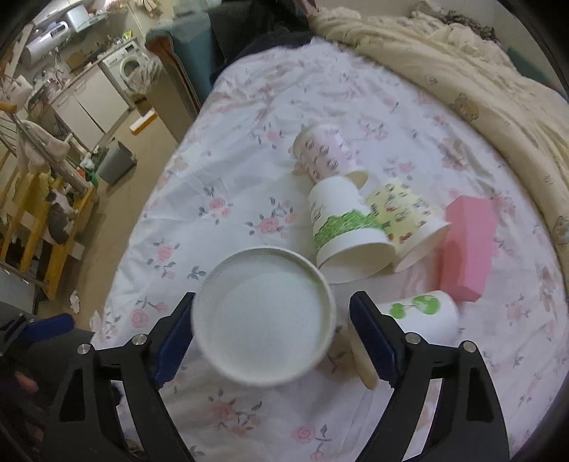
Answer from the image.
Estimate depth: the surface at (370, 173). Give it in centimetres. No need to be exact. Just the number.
25
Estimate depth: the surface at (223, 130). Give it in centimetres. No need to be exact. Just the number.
31
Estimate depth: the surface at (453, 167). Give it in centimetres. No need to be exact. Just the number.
23
